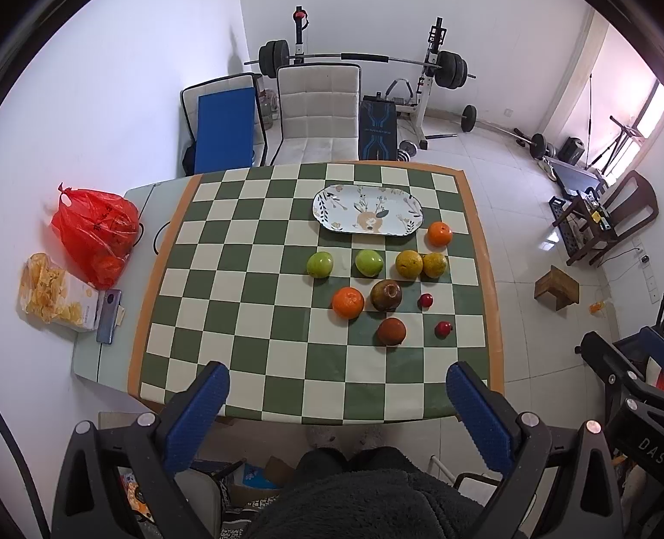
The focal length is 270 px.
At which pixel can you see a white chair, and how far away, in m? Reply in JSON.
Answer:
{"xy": [320, 110], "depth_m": 1.166}

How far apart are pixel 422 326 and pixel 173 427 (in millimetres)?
532

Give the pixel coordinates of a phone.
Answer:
(109, 310)

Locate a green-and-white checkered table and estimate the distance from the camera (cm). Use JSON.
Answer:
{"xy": [232, 304], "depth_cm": 55.9}

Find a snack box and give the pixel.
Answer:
(55, 297)

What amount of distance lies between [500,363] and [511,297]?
1088 millimetres

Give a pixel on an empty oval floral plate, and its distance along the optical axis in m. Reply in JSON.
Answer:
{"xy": [367, 209], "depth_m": 0.664}

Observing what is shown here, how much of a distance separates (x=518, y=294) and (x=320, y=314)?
1.406 meters

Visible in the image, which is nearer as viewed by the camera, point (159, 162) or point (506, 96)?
point (159, 162)

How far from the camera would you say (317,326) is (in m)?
0.536

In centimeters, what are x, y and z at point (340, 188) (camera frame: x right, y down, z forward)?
(2.1, -21.7, 68.1)

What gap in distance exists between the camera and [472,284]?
0.573 m

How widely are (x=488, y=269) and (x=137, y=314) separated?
91.8 centimetres

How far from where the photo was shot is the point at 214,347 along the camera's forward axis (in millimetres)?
513

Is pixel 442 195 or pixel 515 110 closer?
pixel 442 195

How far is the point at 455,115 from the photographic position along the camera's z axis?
7.061 feet

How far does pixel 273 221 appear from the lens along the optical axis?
2.168 ft

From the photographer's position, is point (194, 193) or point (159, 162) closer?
point (194, 193)

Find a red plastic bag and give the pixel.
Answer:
(96, 235)

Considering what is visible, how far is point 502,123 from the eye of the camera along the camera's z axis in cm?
208.5

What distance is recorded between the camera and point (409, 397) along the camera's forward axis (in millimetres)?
463

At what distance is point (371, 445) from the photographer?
93.1 centimetres

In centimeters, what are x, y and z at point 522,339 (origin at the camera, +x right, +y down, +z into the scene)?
(110.4, 38.7, 119.4)
